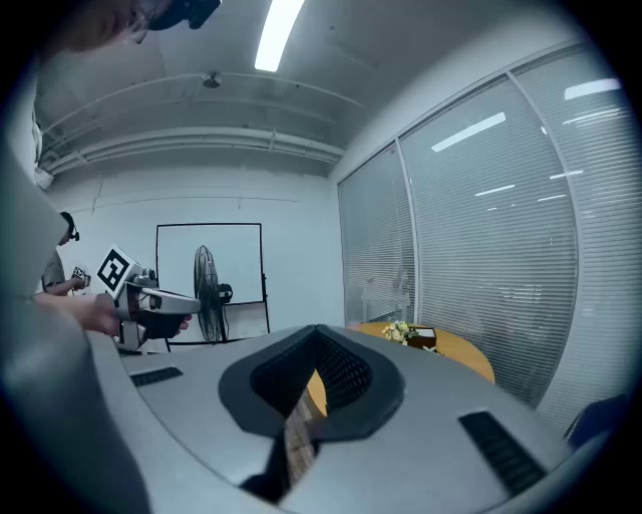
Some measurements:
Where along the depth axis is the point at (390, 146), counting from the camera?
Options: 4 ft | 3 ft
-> 4 ft
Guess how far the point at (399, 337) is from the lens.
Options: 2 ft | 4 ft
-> 2 ft
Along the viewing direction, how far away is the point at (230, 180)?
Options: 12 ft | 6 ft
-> 6 ft
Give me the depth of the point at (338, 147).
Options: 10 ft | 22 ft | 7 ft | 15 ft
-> 7 ft
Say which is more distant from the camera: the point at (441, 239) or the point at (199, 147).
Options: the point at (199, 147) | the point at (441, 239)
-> the point at (199, 147)
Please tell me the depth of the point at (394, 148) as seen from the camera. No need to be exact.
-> 4 ft
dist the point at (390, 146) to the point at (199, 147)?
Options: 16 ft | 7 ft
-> 7 ft
